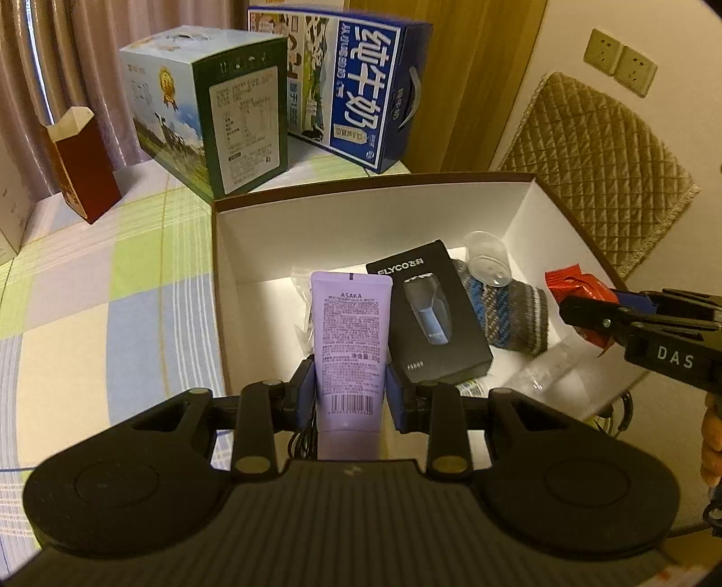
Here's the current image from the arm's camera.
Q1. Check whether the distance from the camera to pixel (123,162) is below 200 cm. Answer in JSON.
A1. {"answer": true}

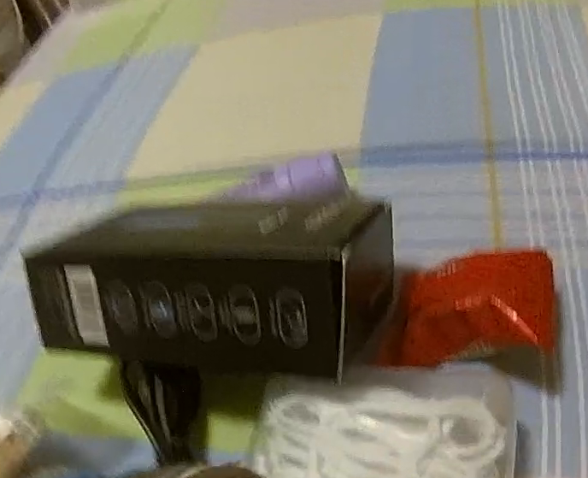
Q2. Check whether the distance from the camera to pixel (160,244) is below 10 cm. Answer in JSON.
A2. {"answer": false}

